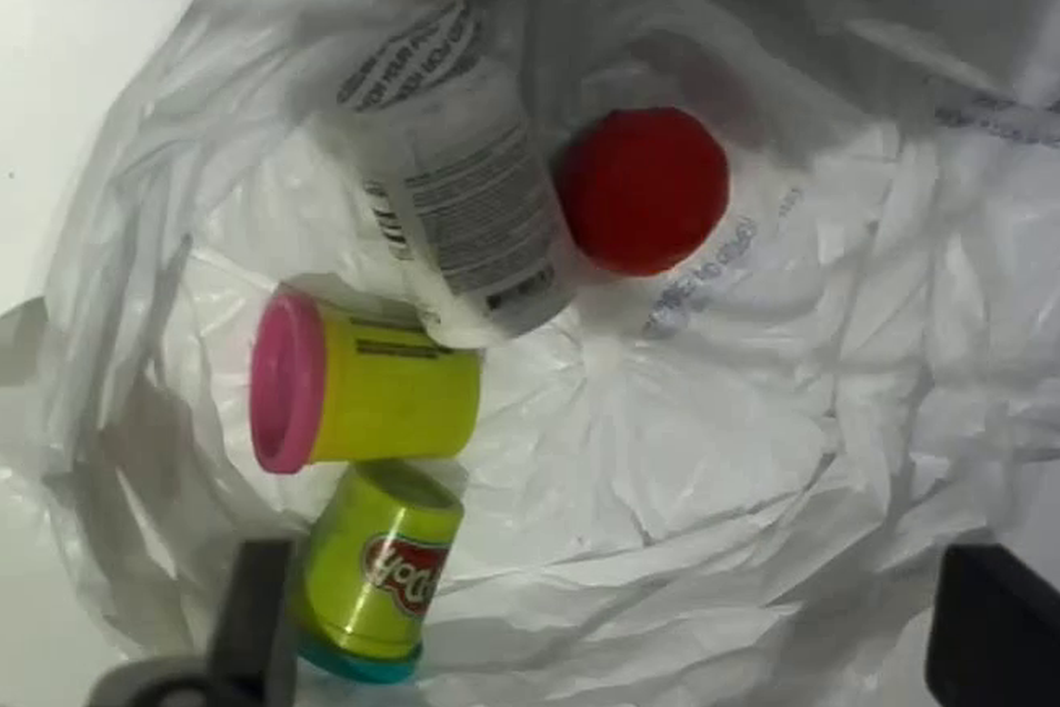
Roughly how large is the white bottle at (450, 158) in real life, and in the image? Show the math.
Actual size ≈ 7.9 cm
Endpoints: (396, 38), (527, 330)
Apparent size = sqrt((527 - 396)^2 + (330 - 38)^2) = 320 px
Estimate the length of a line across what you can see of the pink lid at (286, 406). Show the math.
Actual size ≈ 4.8 cm
Endpoints: (283, 474), (292, 292)
Apparent size = sqrt((292 - 283)^2 + (474 - 292)^2) = 182 px
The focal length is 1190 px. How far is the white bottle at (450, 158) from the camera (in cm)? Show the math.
Distance from the camera = focal length * actual size / apparent size = 1190 * 7.9 / 320 = 29.4 cm
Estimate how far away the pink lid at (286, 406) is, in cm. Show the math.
Distance from the camera = focal length * actual size / apparent size = 1190 * 4.8 / 182 = 31.4 cm
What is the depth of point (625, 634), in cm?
39.5
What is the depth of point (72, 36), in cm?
30.4
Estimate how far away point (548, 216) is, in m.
0.296
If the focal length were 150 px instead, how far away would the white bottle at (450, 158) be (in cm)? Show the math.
Distance from the camera = focal length * actual size / apparent size = 150 * 7.9 / 320 = 3.7 cm
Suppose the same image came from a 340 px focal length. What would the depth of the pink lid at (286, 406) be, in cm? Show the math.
Distance from the camera = focal length * actual size / apparent size = 340 * 4.8 / 182 = 9.0 cm
